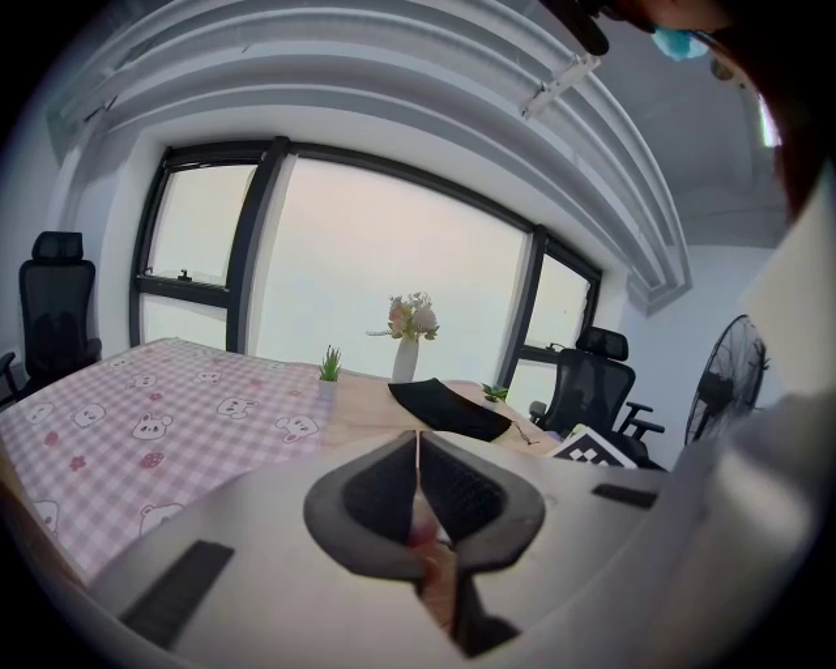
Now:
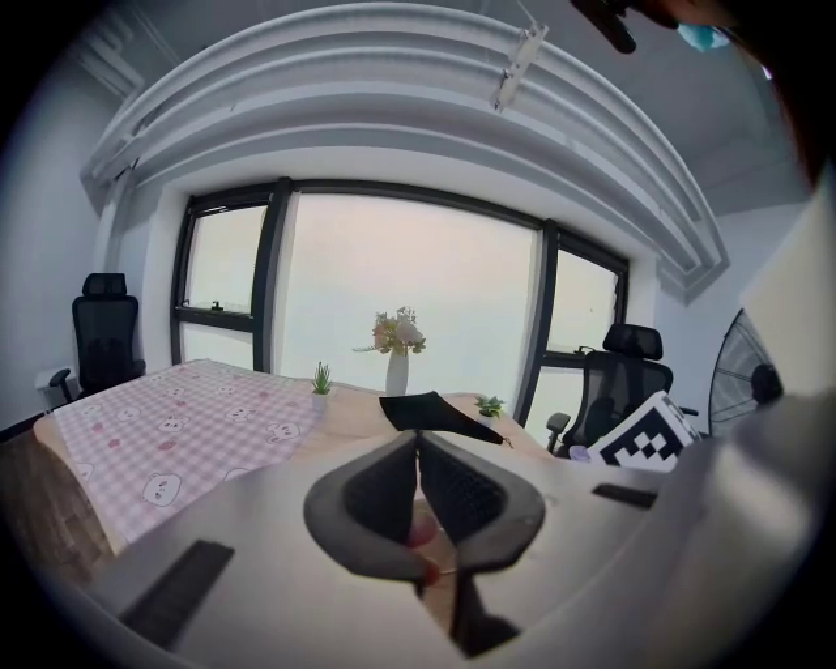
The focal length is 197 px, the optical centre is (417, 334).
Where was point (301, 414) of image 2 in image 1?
[309, 405]
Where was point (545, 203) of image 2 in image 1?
[540, 208]
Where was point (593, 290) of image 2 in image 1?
[569, 294]
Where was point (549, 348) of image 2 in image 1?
[526, 343]
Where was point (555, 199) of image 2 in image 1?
[552, 208]
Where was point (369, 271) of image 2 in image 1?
[364, 251]
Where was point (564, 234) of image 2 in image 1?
[551, 240]
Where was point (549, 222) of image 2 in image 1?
[539, 227]
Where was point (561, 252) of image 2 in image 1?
[546, 257]
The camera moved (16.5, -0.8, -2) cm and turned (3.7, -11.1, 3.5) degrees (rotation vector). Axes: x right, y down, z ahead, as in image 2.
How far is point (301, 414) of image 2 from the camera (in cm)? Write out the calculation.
In image 1: (309, 405)
Lens distortion: too large to triangulate
Depth by eye ≈ 49.8 cm
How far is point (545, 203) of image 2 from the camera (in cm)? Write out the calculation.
In image 1: (540, 208)
Lens distortion: too large to triangulate
Depth by eye ≈ 88.1 cm
